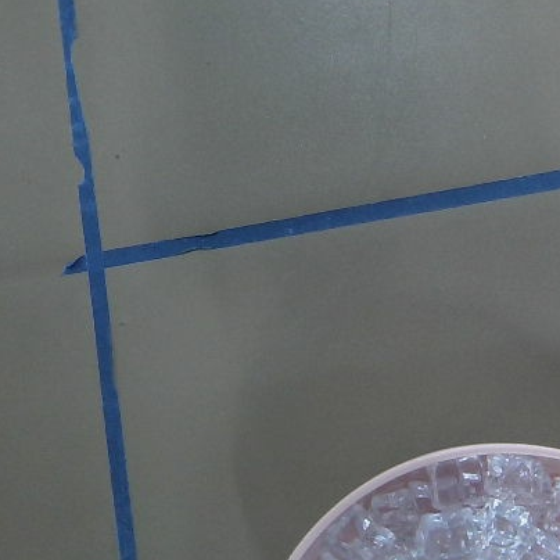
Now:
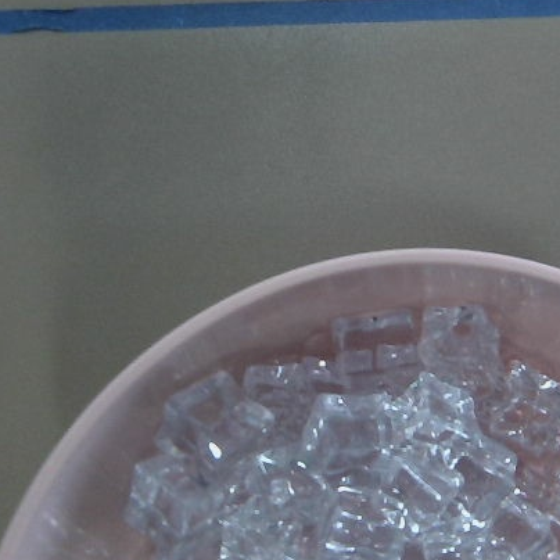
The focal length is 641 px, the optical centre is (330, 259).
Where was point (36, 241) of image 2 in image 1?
[213, 401]
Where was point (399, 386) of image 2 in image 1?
[478, 505]
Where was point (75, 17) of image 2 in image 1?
[218, 237]
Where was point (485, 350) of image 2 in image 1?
[533, 477]
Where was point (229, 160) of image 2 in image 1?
[338, 328]
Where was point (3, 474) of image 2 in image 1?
out of view
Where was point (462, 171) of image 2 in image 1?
[510, 317]
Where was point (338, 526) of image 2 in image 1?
out of view
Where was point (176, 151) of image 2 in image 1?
[300, 326]
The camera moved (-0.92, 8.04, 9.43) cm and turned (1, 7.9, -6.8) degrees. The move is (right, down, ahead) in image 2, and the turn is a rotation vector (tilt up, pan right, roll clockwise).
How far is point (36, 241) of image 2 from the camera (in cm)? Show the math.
Match in image 1: (213, 401)
Lens distortion: small
With the camera's turn undone = (213, 401) rotated by (-1, -7.9, 6.8) degrees = (101, 397)
Disparity in y = 397 - 241 = 156 px
Pixels from centre = 397 - 259 = 138 px
Depth = (focal length × move down - pixels from centre × move ahead) / disparity = (641 × 8.04 - 138 × 9.43) / 156 = (5153.64 - 1301.34) / 156 = 3852.3 / 156 = 24.7 cm
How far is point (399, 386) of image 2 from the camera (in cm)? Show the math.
Match in image 1: (478, 505)
Lens distortion: small
With the camera's turn undone = (478, 505) rotated by (-1, -7.9, 6.8) degrees = (358, 524)
Disparity in y = 524 - 386 = 138 px
Pixels from centre = 524 - 259 = 265 px
Depth = (focal length × move down - pixels from centre × move ahead) / disparity = (641 × 8.04 - 265 × 9.43) / 138 = (5153.64 - 2498.95) / 138 = 2654.69 / 138 = 19.2 cm
